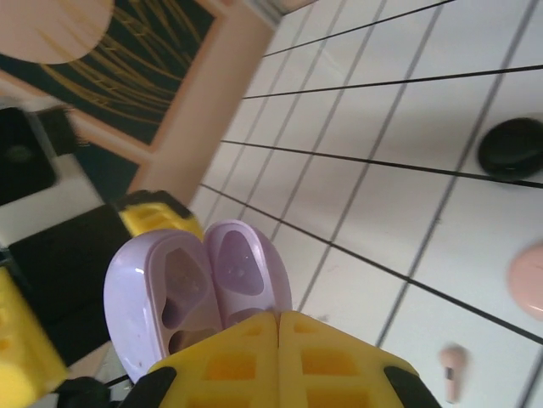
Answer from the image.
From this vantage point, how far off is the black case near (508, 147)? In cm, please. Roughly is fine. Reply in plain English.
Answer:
In this image, the depth of the black case near (508, 147) is roughly 24 cm.
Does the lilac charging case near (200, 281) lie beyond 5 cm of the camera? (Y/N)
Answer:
Y
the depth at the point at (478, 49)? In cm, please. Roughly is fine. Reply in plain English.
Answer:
The distance from the camera to the point at (478, 49) is 32 cm.
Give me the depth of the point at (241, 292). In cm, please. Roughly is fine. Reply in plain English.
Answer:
The camera sees the point at (241, 292) at a depth of 10 cm.
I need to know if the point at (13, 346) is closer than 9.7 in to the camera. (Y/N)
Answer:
Y
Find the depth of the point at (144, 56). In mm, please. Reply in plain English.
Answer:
The point at (144, 56) lies at roughly 656 mm from the camera.
